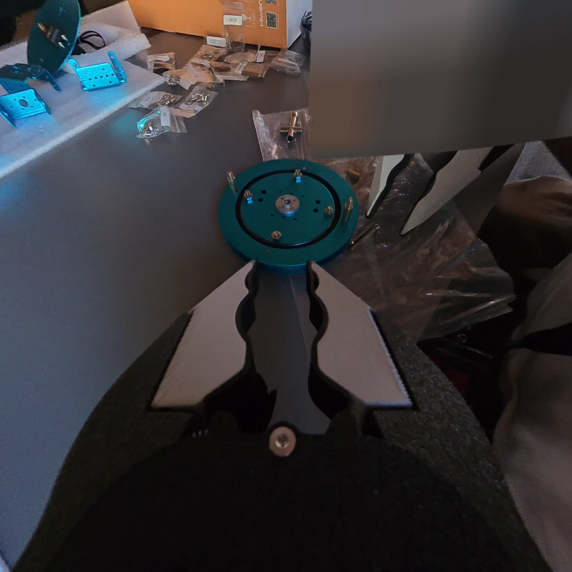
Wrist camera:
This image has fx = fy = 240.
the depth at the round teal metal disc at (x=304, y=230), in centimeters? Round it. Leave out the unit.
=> 19
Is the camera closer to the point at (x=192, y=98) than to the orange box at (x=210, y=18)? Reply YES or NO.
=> YES.
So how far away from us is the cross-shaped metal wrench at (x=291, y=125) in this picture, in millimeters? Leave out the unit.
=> 284
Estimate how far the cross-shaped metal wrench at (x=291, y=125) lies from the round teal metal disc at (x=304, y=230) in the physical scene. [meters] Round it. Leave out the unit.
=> 0.17
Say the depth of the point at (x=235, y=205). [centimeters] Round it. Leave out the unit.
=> 21
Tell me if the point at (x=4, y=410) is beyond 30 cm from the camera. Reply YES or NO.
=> NO.
